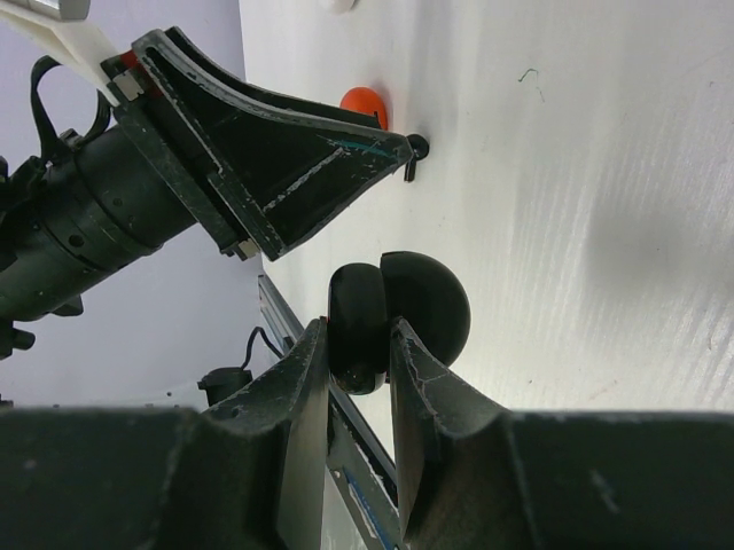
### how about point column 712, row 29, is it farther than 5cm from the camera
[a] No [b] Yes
[b]

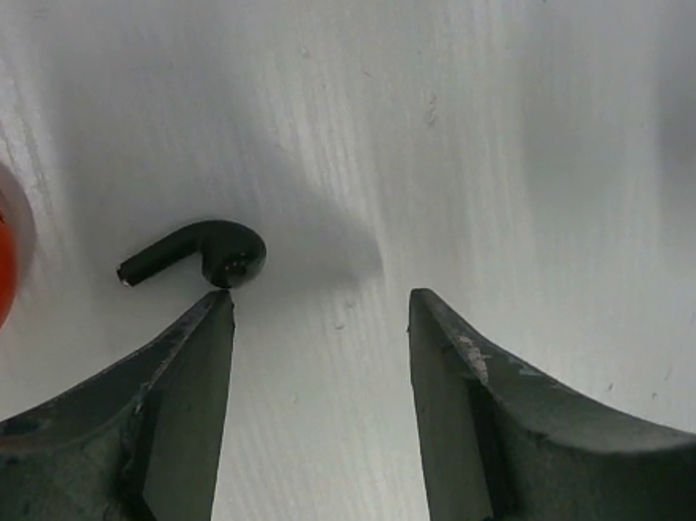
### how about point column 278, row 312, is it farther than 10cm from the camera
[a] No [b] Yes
[b]

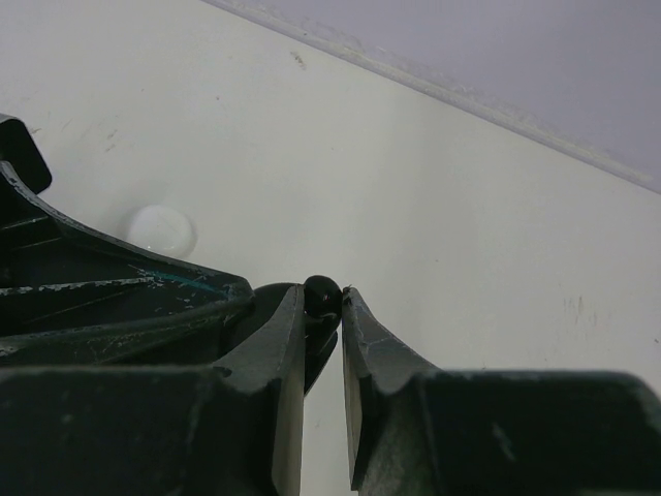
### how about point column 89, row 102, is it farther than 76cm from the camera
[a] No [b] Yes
[a]

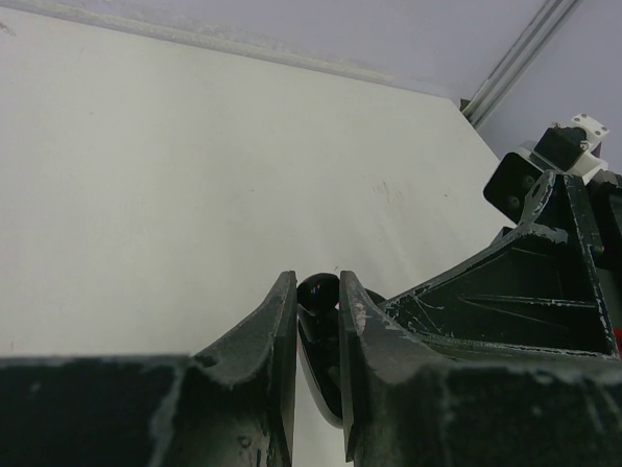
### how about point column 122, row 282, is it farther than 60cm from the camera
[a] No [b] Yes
[a]

